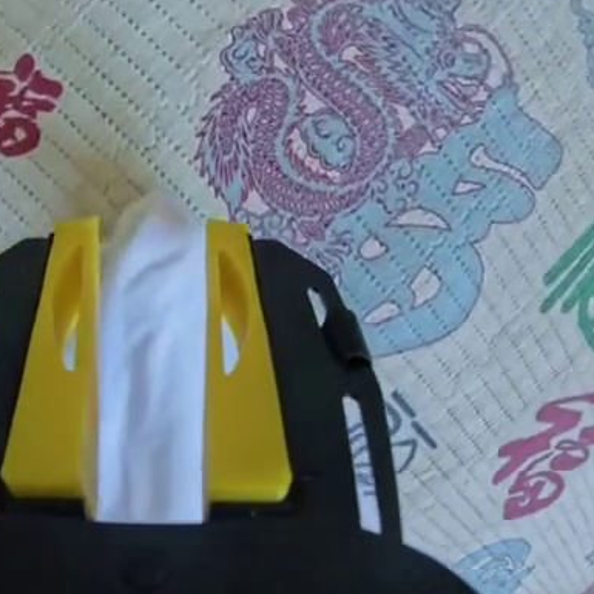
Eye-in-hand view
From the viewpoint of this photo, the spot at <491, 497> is 30cm away.
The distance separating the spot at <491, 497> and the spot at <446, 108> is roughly 26cm.
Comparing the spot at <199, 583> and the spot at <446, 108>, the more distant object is the spot at <446, 108>.
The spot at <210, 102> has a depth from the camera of 18cm.
